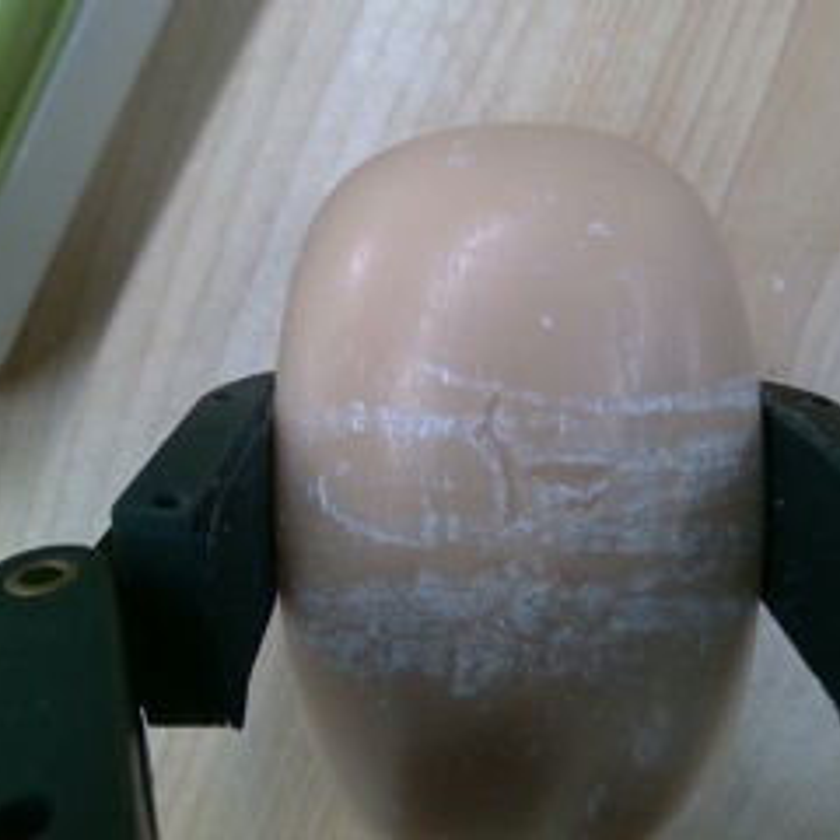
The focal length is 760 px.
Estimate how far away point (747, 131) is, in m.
0.12
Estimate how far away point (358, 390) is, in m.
0.07
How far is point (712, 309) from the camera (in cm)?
7.4
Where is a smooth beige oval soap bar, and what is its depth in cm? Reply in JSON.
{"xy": [519, 481], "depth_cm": 6.8}
